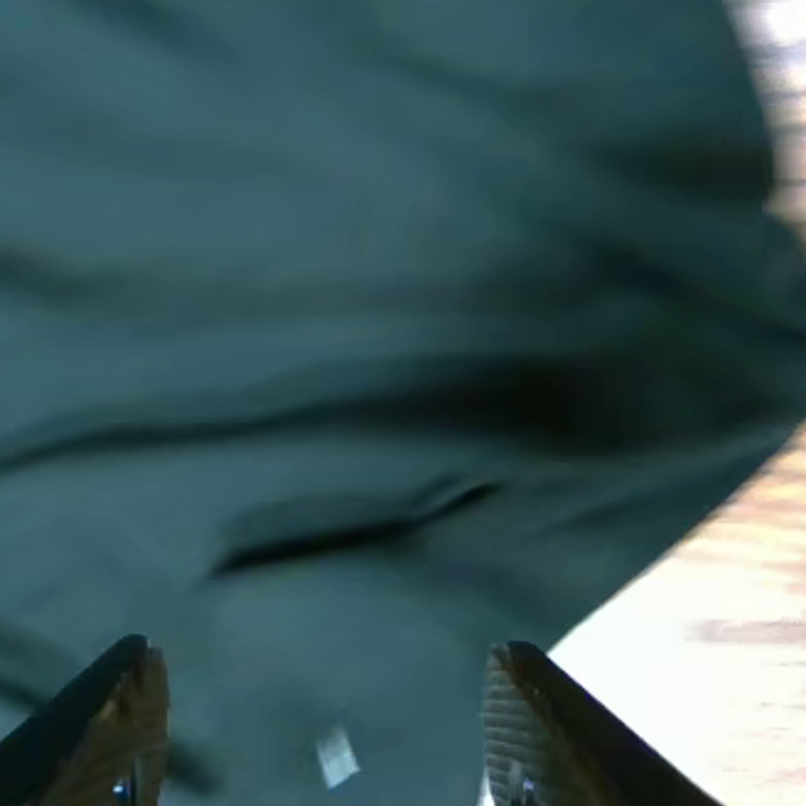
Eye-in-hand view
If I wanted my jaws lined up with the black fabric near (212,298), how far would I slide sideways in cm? left: 3.4 centimeters
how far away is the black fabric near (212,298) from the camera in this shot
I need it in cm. 23.8 centimeters
